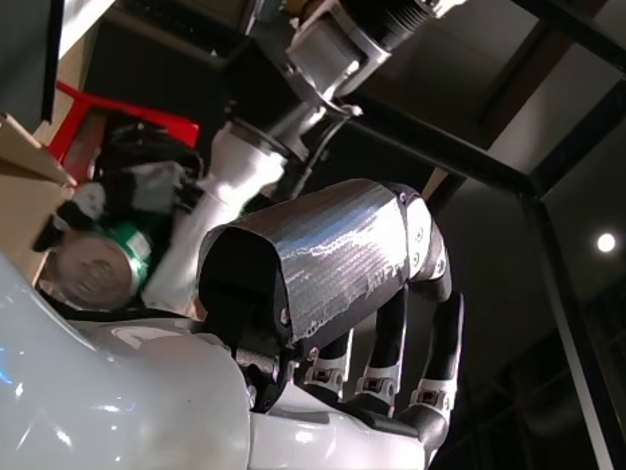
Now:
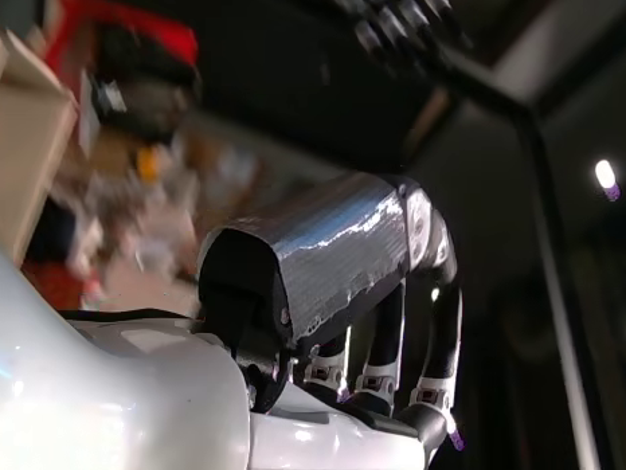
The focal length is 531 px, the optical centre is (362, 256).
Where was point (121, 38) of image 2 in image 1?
[129, 127]
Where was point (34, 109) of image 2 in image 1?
[33, 192]
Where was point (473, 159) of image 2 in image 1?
[474, 232]
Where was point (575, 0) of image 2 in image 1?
[563, 79]
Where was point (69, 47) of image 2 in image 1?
[75, 140]
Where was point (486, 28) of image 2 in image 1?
[480, 108]
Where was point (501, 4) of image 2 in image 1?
[493, 85]
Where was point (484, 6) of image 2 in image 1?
[476, 87]
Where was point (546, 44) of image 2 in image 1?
[538, 121]
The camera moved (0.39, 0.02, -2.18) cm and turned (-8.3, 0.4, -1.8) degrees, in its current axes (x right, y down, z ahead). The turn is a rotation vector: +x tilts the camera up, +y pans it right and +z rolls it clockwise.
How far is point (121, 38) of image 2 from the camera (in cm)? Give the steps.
Same point in image 1: (129, 127)
Lens distortion: small
With the camera's turn undone = (129, 127) rotated by (8.3, -0.4, 1.8) degrees = (119, 34)
Disparity in y = 34 - 38 = -4 px, too small to triangulate
Depth by eye: about 169.4 cm
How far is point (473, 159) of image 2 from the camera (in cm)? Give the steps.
Same point in image 1: (474, 232)
Lens distortion: small
With the camera's turn undone = (474, 232) rotated by (8.3, -0.4, 1.8) degrees = (474, 158)
Disparity in x = 474 - 473 = 1 px, too small to triangulate
Depth by eye: about 382.8 cm
